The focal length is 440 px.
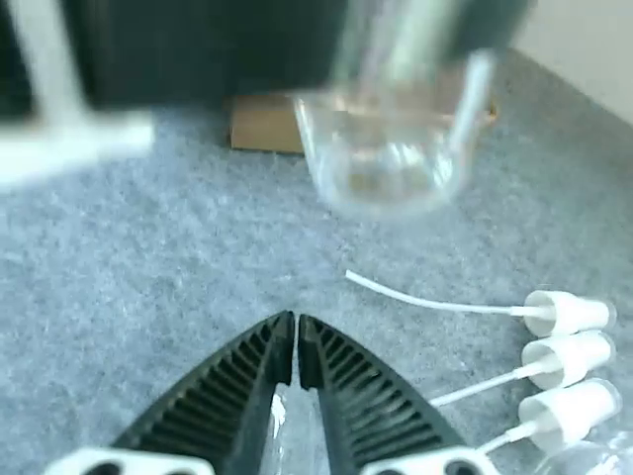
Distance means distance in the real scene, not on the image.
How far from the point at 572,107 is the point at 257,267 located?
30.7 cm

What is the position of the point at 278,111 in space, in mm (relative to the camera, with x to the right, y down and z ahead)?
(-26, -67, 236)

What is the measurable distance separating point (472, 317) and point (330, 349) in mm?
134

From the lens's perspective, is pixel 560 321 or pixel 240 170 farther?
pixel 240 170

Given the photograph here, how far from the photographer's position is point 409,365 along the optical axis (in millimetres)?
202

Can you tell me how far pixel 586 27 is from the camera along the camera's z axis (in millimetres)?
367

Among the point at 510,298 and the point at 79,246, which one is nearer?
the point at 79,246

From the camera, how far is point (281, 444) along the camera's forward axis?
0.564 feet

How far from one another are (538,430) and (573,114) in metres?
0.276

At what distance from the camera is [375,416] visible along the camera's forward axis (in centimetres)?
8.7

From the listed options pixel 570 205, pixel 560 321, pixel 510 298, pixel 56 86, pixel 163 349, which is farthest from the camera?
pixel 570 205

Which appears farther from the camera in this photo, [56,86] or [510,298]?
[510,298]

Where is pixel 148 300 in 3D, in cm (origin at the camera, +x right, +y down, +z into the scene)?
(-7.8, 2.7, 19.4)

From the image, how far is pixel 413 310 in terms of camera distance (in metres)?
0.220

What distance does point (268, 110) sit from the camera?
23.5cm

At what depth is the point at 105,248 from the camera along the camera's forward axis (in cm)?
20.4

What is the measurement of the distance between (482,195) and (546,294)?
84 millimetres

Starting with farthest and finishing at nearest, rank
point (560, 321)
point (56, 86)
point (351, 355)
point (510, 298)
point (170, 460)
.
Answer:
point (510, 298)
point (560, 321)
point (351, 355)
point (170, 460)
point (56, 86)

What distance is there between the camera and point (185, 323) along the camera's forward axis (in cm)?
19.2

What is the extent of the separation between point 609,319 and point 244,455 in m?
0.232

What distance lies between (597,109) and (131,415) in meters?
0.407

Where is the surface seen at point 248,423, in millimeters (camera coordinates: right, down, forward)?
(-15, 36, 87)

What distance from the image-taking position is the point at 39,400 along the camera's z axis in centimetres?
16.3
